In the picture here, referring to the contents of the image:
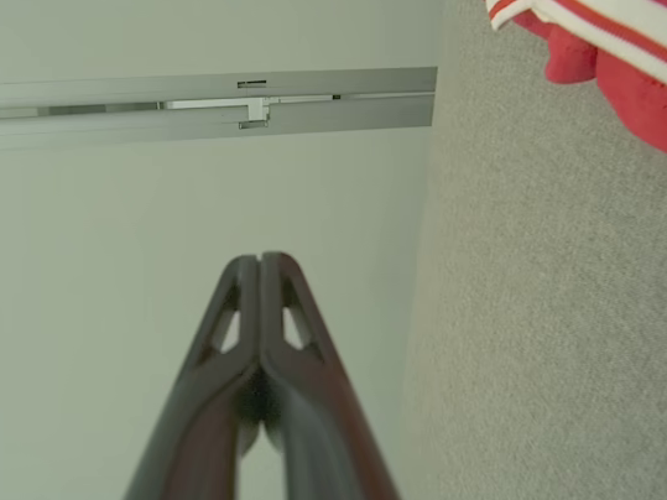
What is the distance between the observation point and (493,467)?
0.303 metres

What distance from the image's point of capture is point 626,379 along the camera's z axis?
0.202 metres

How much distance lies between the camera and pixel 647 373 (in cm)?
19.3

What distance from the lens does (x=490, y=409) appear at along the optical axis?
29.8 cm

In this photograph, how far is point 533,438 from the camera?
261mm

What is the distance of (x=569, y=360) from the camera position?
0.753 ft

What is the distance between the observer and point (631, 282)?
19.5cm

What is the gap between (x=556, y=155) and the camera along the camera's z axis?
0.224 metres

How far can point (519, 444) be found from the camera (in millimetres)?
274
